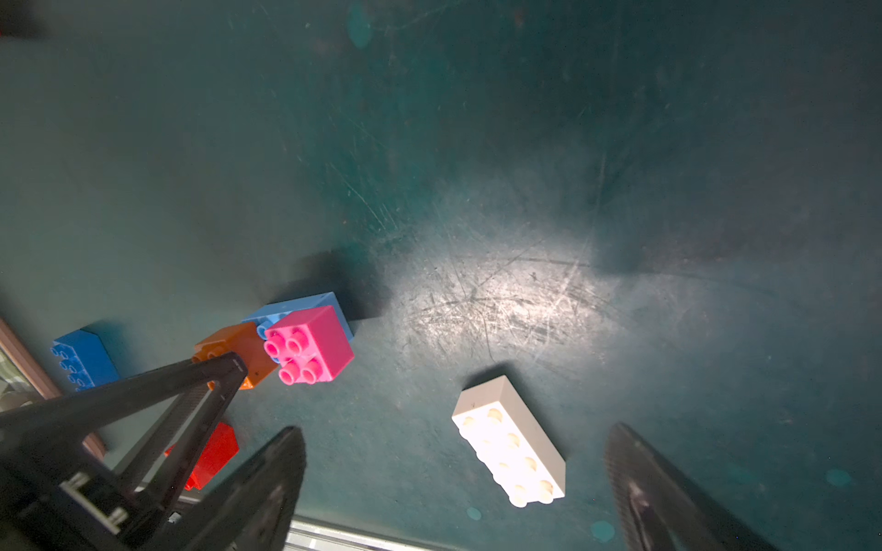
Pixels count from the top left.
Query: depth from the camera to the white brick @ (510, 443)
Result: Approximately 16.1 cm.
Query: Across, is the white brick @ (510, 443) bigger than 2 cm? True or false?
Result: True.
